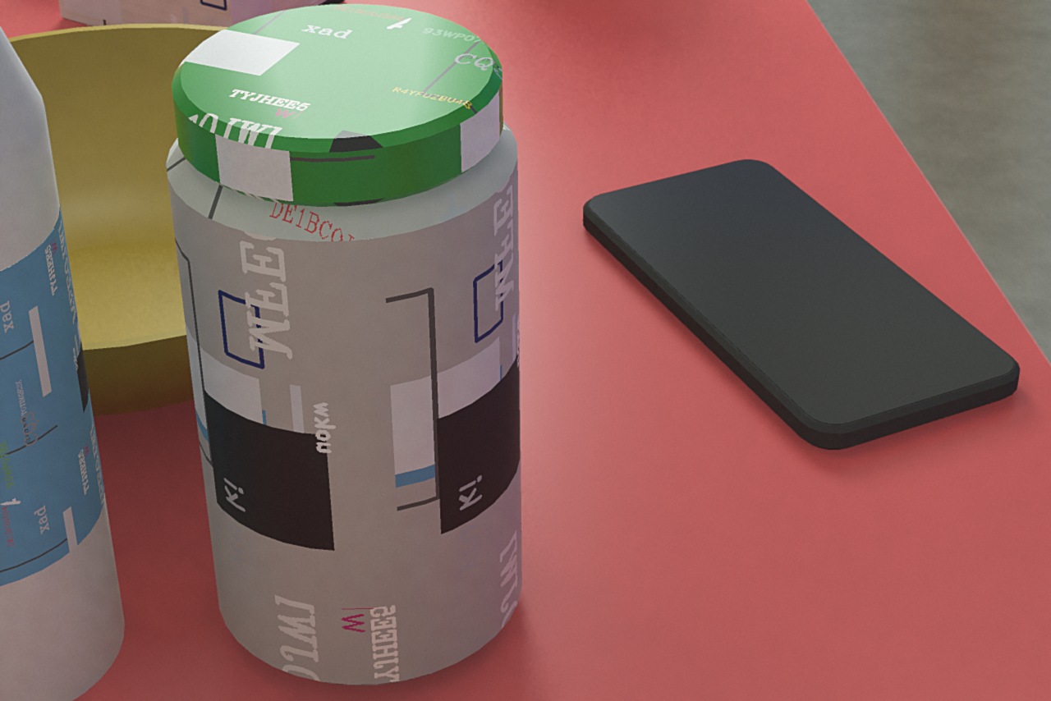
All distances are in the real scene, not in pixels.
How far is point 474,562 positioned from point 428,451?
0.037m

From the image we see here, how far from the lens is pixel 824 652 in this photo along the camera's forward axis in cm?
47.0

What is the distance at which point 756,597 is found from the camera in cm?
48.7

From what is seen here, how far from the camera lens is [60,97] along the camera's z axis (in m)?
0.643

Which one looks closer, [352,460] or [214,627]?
[352,460]

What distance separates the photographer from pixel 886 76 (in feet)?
8.587

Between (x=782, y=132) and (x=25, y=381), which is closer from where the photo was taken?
(x=25, y=381)

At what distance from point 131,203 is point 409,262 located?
10.43 inches

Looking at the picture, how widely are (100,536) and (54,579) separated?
0.017 metres

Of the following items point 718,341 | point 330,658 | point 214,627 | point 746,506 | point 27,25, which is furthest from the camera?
point 27,25

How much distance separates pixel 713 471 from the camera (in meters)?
0.530

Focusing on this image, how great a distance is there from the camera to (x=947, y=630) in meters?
0.476

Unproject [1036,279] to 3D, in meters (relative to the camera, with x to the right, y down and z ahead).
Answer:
(0.562, -0.078, 2.187)

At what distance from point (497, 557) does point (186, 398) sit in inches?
4.51

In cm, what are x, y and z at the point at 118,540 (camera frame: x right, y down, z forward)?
(-10.4, 4.8, 50.7)

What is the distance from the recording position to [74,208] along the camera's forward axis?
634 mm

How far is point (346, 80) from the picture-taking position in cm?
40.3

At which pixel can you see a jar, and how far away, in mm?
(353, 336), 401 mm
